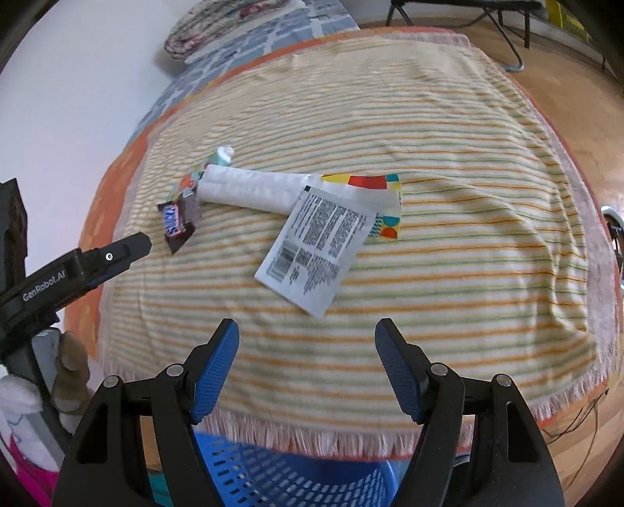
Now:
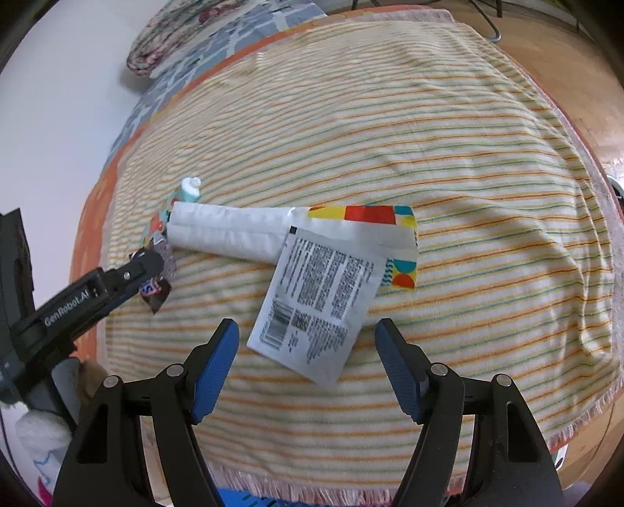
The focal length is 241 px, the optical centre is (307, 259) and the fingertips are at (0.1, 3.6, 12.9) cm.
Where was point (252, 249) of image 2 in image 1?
[272, 201]
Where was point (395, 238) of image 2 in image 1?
[385, 199]
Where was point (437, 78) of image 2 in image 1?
[440, 92]
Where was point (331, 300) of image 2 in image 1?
[330, 242]
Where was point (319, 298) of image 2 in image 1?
[320, 239]
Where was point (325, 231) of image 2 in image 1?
[332, 190]
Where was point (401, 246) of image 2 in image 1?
[389, 205]
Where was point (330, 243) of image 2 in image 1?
[335, 199]
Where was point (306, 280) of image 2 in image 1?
[312, 225]
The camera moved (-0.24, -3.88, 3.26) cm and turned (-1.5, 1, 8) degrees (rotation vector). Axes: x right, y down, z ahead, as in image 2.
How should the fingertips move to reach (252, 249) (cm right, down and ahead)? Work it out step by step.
Same point in image 1: (272, 201)
Lens distortion: small
Without the rotation = (272, 201) rotated by (1.5, -1, -8) degrees = (259, 200)
Parallax in y = 200 - 249 = -49 px
Pixels from centre = 200 - 259 = -59 px
Depth = (focal length * move down - pixels from centre * move ahead) / parallax = (241 * (-3.88) - (-59) * 3.26) / (-49) = (-935.08 - (-192.34)) / (-49) = -742.74 / (-49) = 15.2 cm
Right of the camera = (x - centre x) * depth / focal length = (252 - 307) * 15.2 / 241 = -3.5 cm
Down from the camera = (y - centre y) * depth / focal length = (249 - 259) * 15.2 / 241 = -0.6 cm
Offset = (right, down, depth) - fingertips = (-3.5, -0.6, 15.2) - (0.1, 3.6, 12.9) = (-3.6, -4.2, 2.3) cm
Would closing now pinch that exact spot? no
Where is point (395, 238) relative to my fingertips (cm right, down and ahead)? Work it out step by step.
Same point in image 1: (385, 199)
Lens distortion: too large to triangulate
Estimated depth: about 11.4 cm
Right of the camera: about 4.4 cm
Down from the camera: about -1.0 cm
Offset = (right, down, depth) - fingertips = (4.4, -1.0, 11.4) - (0.1, 3.6, 12.9) = (4.3, -4.6, -1.5) cm
Would closing now pinch that exact spot? no
